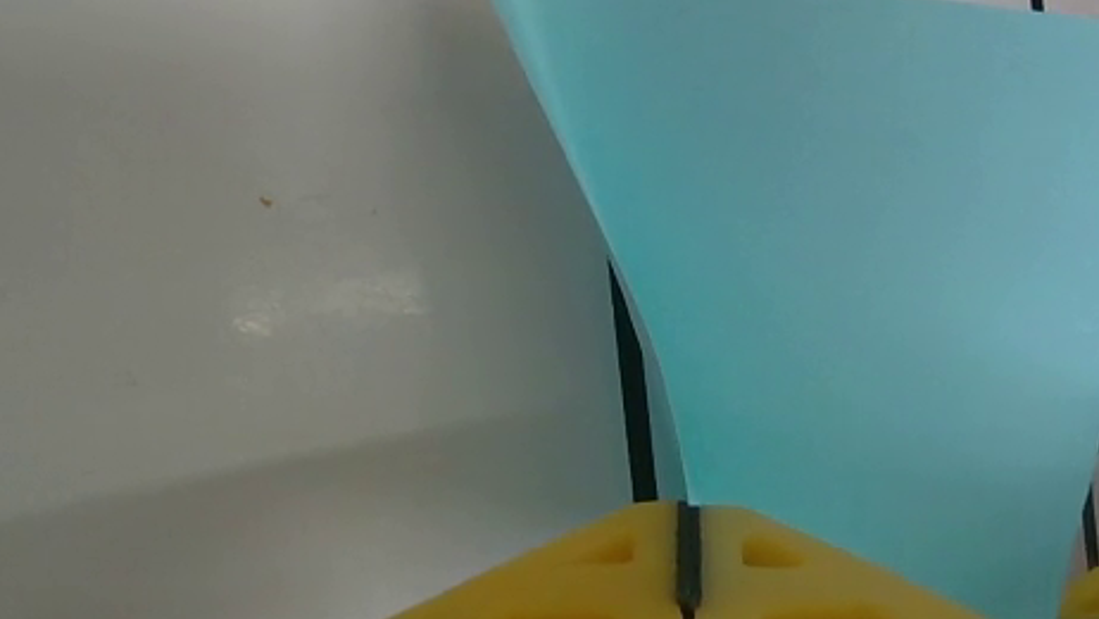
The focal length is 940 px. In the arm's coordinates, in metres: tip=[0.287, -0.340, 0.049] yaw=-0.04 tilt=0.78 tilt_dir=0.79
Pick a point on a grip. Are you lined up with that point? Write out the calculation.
Grip: pixel (812, 605)
Spot straight below the gripper: (524, 483)
Error right in the picture: about -0.005 m (measured parallel to the ground, though from here the point appears right of the landing spot)
Error up in the picture: about 0.002 m
Picture right, in the arm's axes = (cos(yaw), sin(yaw)) = (cos(-0.04), sin(-0.04)) = (0.999, -0.040)
Picture up, in the arm's axes = (-sin(yaw), cos(yaw)) = (0.040, 0.999)
Move = error right * picture right + error up * picture up = -0.005 * (0.999, -0.040) + 0.002 * (0.040, 0.999) = (-0.005, 0.002) m
New position = tip + move = (0.287, -0.340) + (-0.005, 0.002) = (0.282, -0.338) m
Length of the move = sqrt((-0.005)^2 + 0.002^2) = 0.005 m
Lined up (within 0.02 m)? 0.005 < 0.02, so yes
